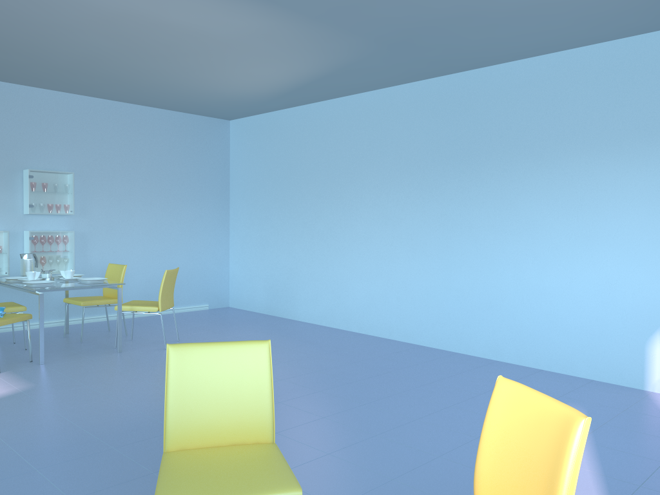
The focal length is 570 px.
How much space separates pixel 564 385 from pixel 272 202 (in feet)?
13.4

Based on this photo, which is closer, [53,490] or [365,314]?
[53,490]

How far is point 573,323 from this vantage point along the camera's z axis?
4248 millimetres

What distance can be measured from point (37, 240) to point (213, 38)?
2.99 m

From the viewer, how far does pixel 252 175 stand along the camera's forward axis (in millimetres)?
7265

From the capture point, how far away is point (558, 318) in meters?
4.33

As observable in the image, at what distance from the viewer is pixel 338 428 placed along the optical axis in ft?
10.2

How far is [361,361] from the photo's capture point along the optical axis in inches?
183

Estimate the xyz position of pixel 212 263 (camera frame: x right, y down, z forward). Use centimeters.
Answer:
(-155, 21, 751)

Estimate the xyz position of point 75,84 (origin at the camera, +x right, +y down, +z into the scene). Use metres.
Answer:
(-2.57, -1.64, 5.77)

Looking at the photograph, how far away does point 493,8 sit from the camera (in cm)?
367

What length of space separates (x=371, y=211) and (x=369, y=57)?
1.57 meters

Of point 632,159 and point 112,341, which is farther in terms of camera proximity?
point 112,341

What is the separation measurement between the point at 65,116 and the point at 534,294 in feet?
16.6

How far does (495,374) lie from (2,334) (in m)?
4.68

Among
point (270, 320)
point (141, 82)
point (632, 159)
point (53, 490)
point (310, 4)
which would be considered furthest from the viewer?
point (270, 320)

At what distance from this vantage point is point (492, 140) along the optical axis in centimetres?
486

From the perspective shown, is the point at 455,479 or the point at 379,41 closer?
the point at 455,479

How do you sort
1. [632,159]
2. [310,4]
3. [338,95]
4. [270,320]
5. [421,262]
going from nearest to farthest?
[310,4] < [632,159] < [421,262] < [338,95] < [270,320]

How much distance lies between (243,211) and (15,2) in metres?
4.05

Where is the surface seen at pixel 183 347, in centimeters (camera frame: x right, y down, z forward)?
(-48, 33, 188)

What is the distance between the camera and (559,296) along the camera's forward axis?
14.2 ft

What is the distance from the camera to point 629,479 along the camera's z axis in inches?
98.3
